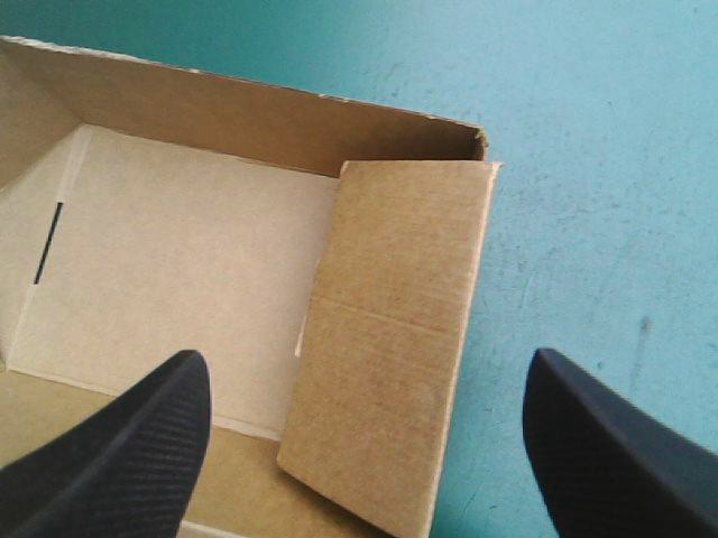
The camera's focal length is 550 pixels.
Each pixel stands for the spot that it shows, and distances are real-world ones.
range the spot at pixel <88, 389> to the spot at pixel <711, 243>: 40.8 cm
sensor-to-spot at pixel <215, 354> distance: 36.3 cm
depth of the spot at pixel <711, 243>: 34.7 cm
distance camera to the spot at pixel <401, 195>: 26.3 cm
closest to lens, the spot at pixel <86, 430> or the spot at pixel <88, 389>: the spot at pixel <86, 430>
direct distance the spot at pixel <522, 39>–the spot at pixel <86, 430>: 37.3 cm
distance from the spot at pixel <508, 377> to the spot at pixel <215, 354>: 18.7 cm
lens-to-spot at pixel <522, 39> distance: 38.2 cm
